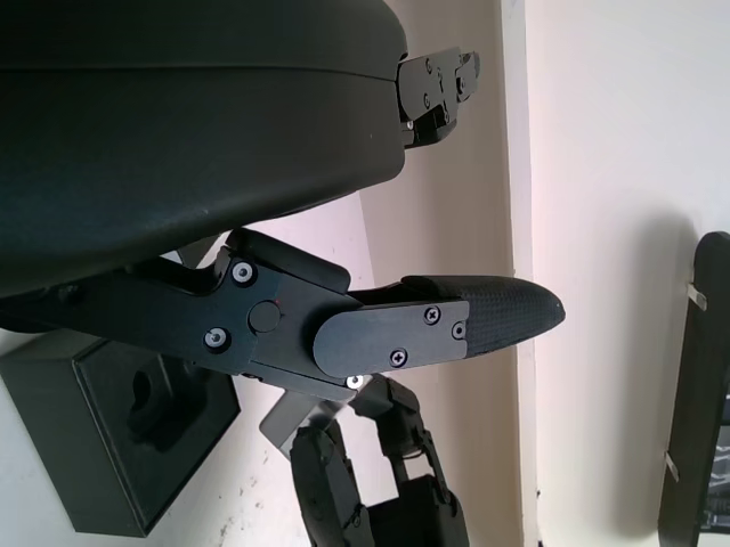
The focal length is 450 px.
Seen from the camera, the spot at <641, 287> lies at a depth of 0.532 m.
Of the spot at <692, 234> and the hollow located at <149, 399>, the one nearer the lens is the hollow located at <149, 399>.
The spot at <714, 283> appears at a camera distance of 0.491 m.
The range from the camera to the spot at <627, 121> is 0.466 m.
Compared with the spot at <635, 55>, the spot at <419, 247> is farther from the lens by 0.125 m.
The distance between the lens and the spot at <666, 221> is 0.502 m.
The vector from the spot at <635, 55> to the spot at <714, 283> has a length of 0.262 m.
